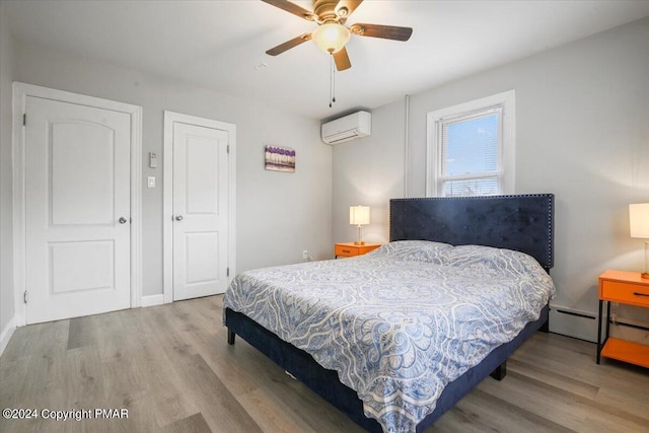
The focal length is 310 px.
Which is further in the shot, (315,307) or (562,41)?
(562,41)

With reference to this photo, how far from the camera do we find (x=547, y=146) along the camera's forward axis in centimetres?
276

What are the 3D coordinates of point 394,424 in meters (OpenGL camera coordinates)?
(0.26, -0.77, -1.14)

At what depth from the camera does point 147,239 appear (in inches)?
131

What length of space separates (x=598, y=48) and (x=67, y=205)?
4.87 metres

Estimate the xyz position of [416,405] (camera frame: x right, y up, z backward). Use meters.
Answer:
(0.34, -0.70, -1.13)

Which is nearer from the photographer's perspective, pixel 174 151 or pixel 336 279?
pixel 336 279

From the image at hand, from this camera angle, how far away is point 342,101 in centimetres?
408

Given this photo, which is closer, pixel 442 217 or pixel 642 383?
pixel 642 383

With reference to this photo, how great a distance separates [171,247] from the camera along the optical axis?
348cm

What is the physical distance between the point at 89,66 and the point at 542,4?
3947 mm

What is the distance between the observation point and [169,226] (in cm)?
346

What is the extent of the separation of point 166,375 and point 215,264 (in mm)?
1959

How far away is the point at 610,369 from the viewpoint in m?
2.06

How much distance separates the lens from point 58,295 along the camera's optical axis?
289 cm

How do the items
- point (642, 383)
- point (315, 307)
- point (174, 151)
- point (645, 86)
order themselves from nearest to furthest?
point (315, 307)
point (642, 383)
point (645, 86)
point (174, 151)

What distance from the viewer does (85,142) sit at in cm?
299

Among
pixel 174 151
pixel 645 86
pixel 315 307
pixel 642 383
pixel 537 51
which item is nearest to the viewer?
pixel 315 307

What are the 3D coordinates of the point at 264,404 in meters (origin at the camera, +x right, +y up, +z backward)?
(-0.33, -1.02, -1.67)

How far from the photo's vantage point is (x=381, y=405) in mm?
1153

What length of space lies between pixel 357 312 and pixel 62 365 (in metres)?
2.09

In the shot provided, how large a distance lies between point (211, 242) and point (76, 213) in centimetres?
135

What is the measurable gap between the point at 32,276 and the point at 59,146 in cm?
122
